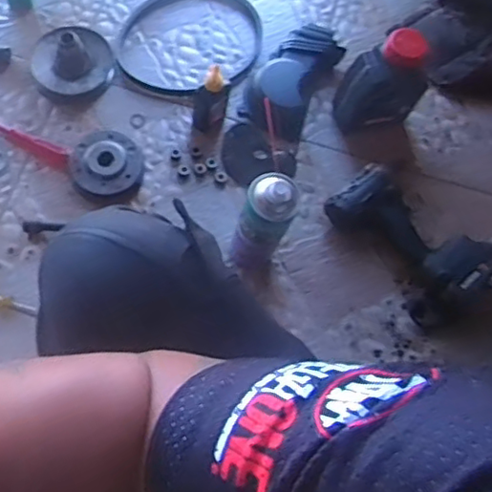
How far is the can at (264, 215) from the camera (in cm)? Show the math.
Opposite edges: (279, 173), (250, 269)
Physical size ≈ 13.6 cm
Size in pixels = sqrt((279 - 250)^2 + (269 - 173)^2) = 100 px
Focal length ≈ 610 px
Depth = focal length * physical size / size in pixels = 610 * 13.6 / 100 = 83.0 cm
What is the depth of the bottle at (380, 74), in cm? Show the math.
Opposite edges: (422, 34), (343, 133)
Physical size ≈ 19.7 cm
Size in pixels = sqrt((422 - 343)^2 + (133 - 34)^2) = 127 px
Depth = focal length * physical size / size in pixels = 610 * 19.7 / 127 = 94.6 cm
